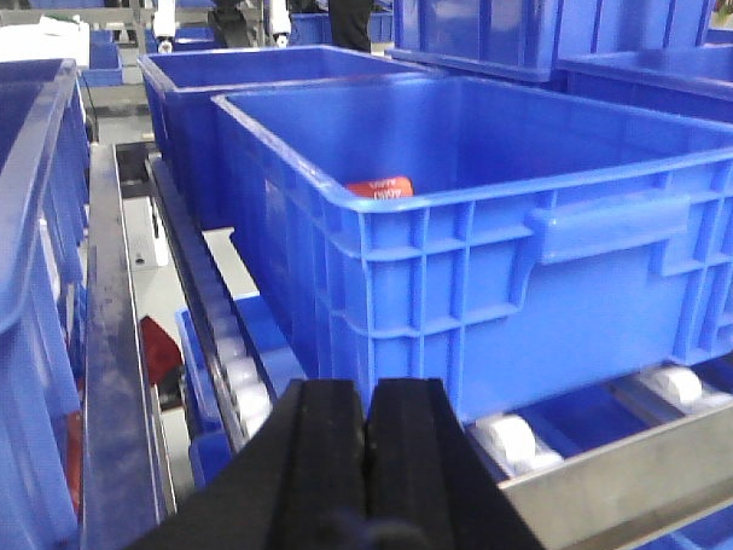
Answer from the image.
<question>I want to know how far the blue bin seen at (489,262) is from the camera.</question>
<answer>About 339 mm.</answer>
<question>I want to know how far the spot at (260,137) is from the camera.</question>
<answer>About 442 mm.</answer>
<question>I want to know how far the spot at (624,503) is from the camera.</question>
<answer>About 365 mm.</answer>
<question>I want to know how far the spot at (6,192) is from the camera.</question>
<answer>About 269 mm.</answer>
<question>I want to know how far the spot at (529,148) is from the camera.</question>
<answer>About 628 mm.</answer>
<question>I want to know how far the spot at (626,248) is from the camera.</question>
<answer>About 383 mm.</answer>
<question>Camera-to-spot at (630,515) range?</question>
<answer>About 373 mm.</answer>
